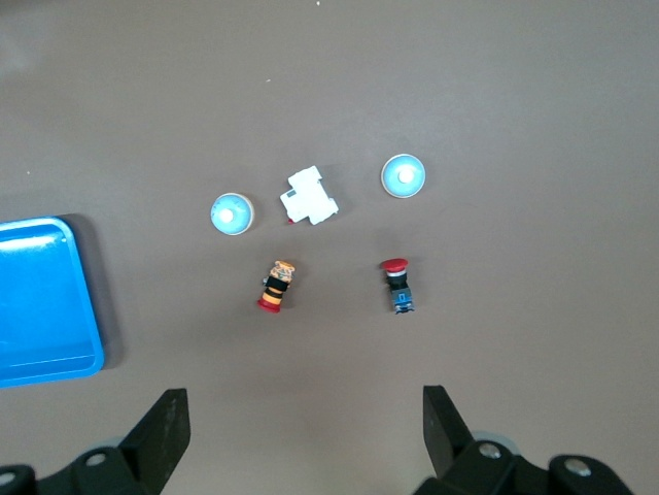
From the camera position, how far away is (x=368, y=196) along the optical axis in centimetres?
60.8

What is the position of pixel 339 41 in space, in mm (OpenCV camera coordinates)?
(11, -298, 571)

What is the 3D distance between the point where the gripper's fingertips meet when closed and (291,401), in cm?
54.8

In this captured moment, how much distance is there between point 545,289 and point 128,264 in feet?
2.181

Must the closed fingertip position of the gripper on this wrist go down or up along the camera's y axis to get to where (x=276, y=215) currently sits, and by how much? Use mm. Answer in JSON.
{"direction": "up", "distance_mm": 112}

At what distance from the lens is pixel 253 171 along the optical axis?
60.8 cm

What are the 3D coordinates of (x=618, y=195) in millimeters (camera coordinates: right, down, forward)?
(429, -80, 591)

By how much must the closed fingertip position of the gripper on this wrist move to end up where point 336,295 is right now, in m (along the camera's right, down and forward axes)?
(0.018, 0.014, 0.472)

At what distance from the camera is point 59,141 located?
611 millimetres

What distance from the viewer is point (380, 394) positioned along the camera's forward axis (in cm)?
66.3

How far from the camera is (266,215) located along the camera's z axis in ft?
2.028

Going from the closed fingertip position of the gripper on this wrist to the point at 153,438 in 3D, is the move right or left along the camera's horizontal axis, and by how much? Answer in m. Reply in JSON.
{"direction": "left", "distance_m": 0.043}

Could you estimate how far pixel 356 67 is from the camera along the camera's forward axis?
576mm

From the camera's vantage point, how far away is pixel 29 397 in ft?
2.266

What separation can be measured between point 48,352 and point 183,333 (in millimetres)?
237

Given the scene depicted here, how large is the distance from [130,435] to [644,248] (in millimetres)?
727

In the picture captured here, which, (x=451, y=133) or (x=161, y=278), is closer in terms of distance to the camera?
(x=451, y=133)

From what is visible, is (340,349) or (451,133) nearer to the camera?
(451,133)

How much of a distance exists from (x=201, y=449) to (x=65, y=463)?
0.253 metres

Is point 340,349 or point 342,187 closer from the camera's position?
point 342,187

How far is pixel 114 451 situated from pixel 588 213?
0.673 metres

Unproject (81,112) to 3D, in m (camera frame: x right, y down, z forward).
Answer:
(-0.382, -0.208, 0.603)

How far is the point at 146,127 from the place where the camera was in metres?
0.602

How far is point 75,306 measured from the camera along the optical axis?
2.140 ft

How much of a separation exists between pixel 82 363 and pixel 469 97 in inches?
29.03
